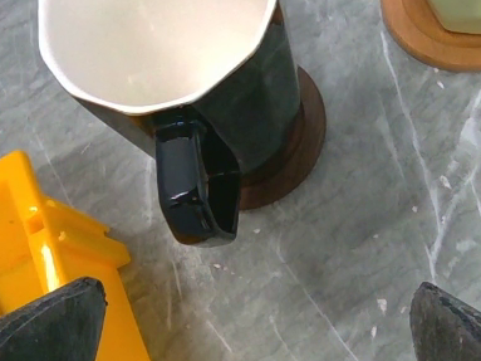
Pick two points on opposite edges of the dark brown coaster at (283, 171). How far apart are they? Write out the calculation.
Real span ≈ 6.7 cm
Edges: (262, 205), (318, 91)
Span in pixels = sqrt((318 - 262)^2 + (205 - 91)^2) = 127 px
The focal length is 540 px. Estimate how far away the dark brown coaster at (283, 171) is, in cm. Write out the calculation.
Distance from the camera = focal length * real span / span in pixels = 540 * 6.7 / 127 = 28.5 cm
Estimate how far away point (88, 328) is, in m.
0.137
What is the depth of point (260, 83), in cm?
18.6
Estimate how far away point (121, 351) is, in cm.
24.0
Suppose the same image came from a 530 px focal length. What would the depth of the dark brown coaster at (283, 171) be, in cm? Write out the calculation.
Distance from the camera = focal length * real span / span in pixels = 530 * 6.7 / 127 = 28.0 cm
